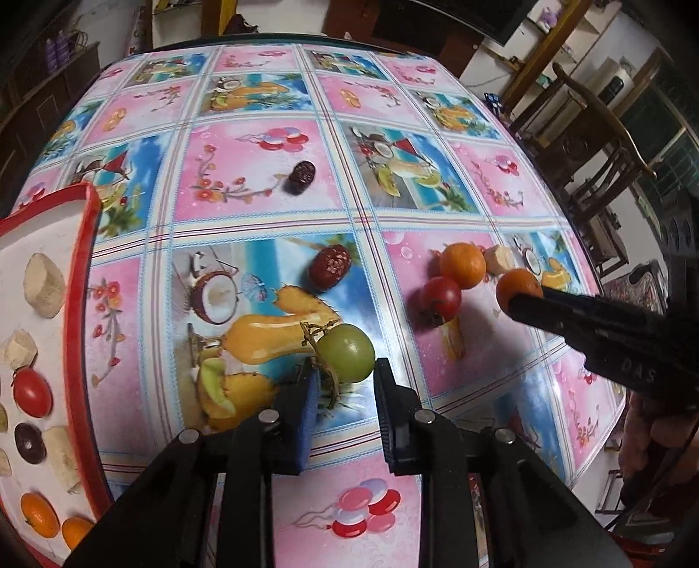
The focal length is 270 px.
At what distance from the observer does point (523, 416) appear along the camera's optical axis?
167mm

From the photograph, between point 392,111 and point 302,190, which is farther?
point 392,111

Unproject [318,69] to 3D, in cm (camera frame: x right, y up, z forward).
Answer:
(-4.2, 33.1, 29.1)

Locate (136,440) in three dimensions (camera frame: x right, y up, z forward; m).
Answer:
(-0.117, -0.081, 0.099)

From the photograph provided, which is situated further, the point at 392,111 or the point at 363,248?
the point at 392,111

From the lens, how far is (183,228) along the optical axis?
0.499 feet

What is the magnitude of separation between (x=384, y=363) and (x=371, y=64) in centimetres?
49.8

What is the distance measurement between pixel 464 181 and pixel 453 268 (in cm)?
14.8

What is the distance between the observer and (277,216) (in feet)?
0.575

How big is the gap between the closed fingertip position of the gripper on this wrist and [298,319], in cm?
4.1

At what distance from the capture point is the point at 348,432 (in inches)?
5.34

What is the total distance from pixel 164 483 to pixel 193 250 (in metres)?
0.139

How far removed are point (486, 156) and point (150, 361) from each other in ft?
1.345

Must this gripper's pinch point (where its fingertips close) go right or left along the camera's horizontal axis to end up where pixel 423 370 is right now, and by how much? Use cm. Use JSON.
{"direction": "right", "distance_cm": 4.8}

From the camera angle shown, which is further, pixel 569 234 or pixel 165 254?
pixel 569 234

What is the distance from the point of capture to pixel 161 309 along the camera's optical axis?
0.429ft

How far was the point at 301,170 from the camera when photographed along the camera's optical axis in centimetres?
17.6

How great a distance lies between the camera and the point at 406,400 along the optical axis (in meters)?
0.090

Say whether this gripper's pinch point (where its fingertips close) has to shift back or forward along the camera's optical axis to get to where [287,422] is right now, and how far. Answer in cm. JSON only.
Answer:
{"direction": "back", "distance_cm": 5.3}

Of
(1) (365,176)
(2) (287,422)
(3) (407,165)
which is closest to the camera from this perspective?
(2) (287,422)

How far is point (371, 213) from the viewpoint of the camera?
0.649 feet

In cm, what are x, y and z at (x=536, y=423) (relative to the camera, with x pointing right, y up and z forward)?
(16.0, -10.7, 16.7)

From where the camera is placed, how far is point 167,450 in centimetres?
5.5

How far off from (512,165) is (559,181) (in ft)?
1.638

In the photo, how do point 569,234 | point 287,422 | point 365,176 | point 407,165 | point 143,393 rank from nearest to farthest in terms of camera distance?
point 287,422
point 143,393
point 365,176
point 407,165
point 569,234

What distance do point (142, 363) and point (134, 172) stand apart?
6.30 inches

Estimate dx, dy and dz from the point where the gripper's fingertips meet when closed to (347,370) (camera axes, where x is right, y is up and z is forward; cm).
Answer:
(0.1, 0.2, -1.5)
